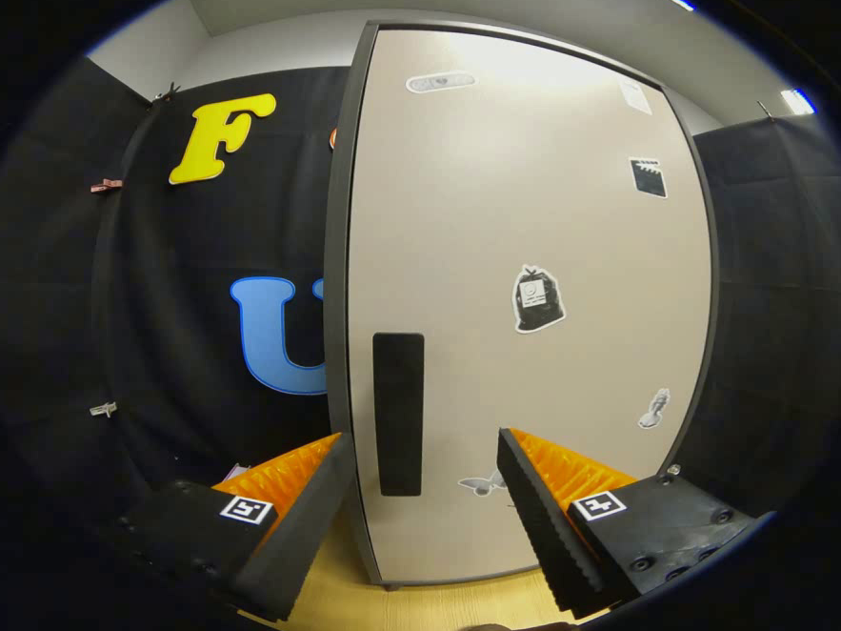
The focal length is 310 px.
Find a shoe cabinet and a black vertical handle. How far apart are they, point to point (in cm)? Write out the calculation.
Shoe cabinet: pixel (533, 262), depth ≈ 21.8 cm
Black vertical handle: pixel (398, 413), depth ≈ 21.3 cm
Gap across the image ≈ 16.0 cm
Depth gap = 21.8 - 21.3 = 0.5 cm
Straight-line distance = sqrt(gap across the image^2 + depth gap^2) = sqrt(16.0^2 + 0.5^2) = 16.0 cm
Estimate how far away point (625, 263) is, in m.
0.225
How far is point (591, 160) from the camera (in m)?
0.217
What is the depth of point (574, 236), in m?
0.220
